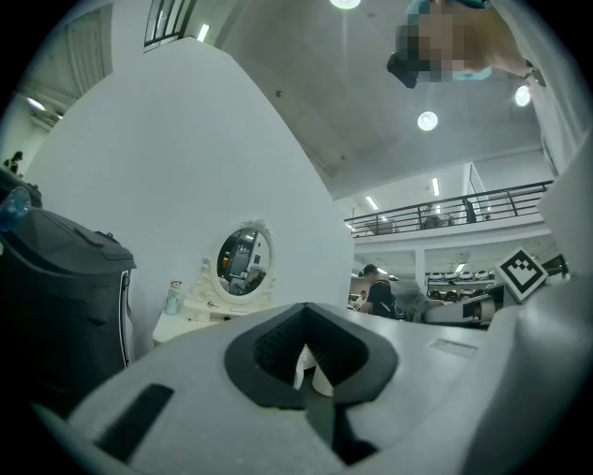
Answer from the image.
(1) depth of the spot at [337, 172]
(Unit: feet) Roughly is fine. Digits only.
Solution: 18
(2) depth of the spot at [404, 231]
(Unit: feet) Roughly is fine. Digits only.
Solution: 11
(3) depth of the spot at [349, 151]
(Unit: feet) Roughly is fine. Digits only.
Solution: 14
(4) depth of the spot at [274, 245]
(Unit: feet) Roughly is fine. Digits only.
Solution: 4
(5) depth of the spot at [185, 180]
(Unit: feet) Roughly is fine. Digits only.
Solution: 3
